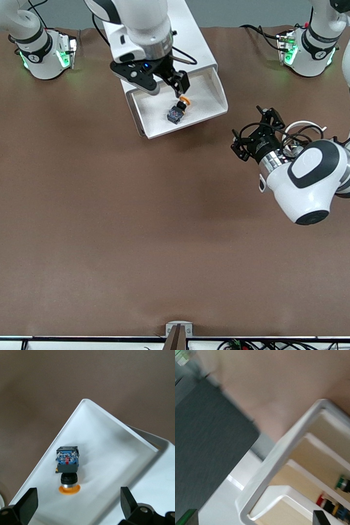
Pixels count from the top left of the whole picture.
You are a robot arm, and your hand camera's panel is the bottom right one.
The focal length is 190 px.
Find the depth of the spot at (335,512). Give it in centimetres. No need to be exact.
38 centimetres.
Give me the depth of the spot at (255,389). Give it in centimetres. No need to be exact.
58 centimetres.
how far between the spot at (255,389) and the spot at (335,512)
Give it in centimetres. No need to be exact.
39 centimetres.
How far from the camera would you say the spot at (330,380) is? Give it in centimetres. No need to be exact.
36 centimetres.
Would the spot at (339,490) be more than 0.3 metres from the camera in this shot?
Yep.
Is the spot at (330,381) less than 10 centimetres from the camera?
Nope.
